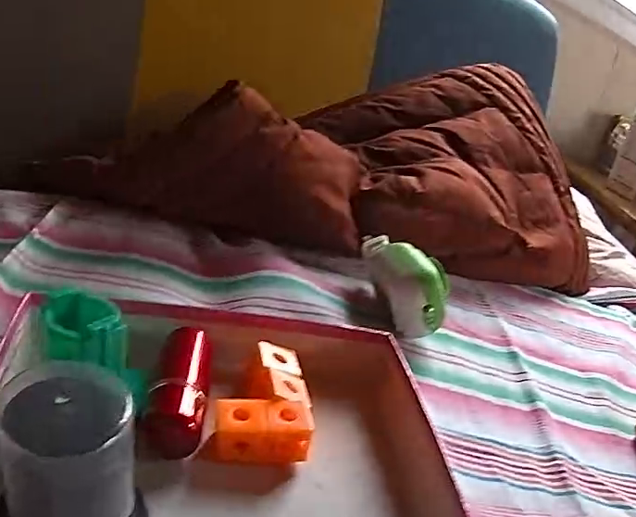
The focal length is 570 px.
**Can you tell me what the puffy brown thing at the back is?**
It looks like a brown quilted comforter or puffy blanket, bunched up in a heap.

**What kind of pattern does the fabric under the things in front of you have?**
The fabric has stripes in pink, green, white and darker tones.

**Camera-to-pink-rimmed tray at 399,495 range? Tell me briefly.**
About 23.5 centimetres from the camera.

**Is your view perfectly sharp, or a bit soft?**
A bit soft and blurry

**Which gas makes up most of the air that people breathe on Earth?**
Nitrogen

